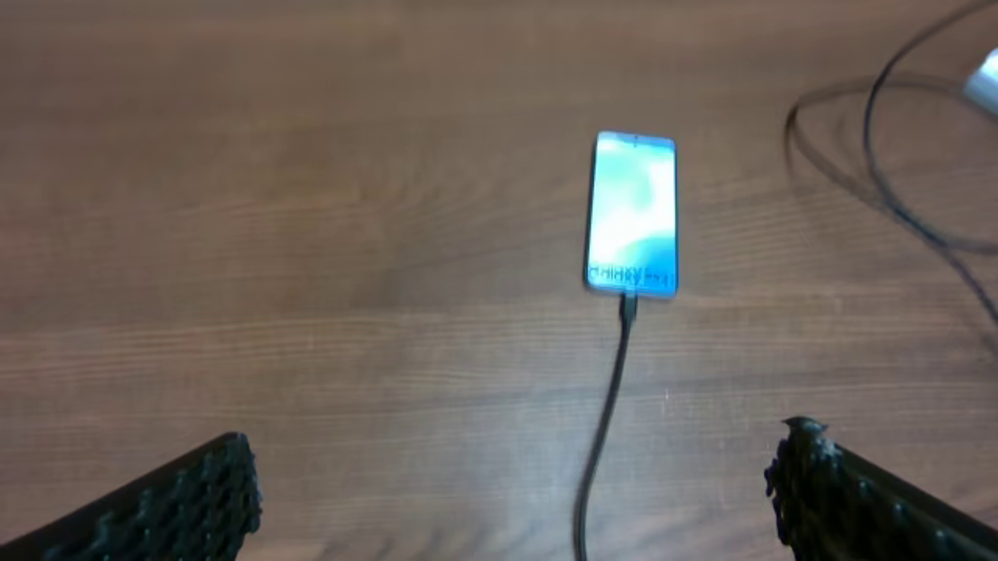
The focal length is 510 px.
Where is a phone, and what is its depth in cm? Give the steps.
Location: (632, 242)
Edge pixels: (590, 211), (675, 218)
Size in the image = sqrt((675 - 590)**2 + (218 - 211)**2) = 85 px
Actual size ~ 7.4 cm
Depth = focal length * actual size / size in the image = 510 * 7.4 / 85 = 44.4 cm
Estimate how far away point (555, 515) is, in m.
0.341
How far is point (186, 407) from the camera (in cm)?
36.9
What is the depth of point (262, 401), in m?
0.372
